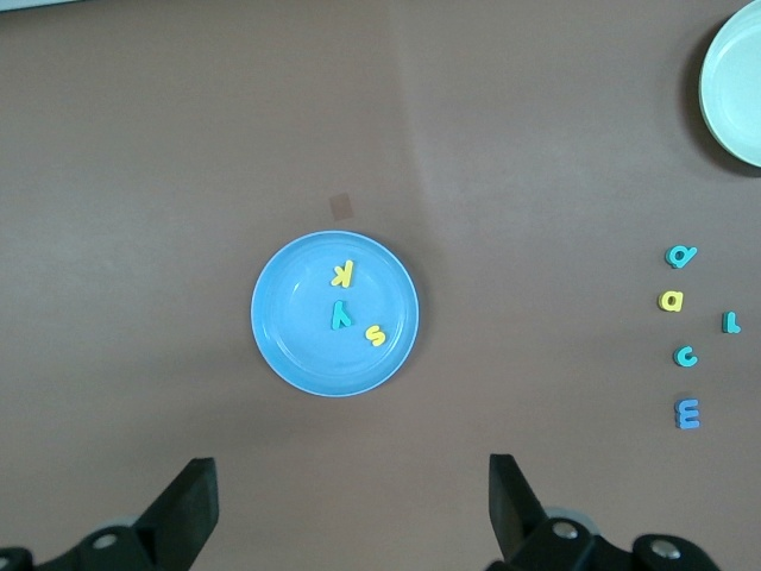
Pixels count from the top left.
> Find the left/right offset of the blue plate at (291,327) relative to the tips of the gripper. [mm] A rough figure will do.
left by 103mm
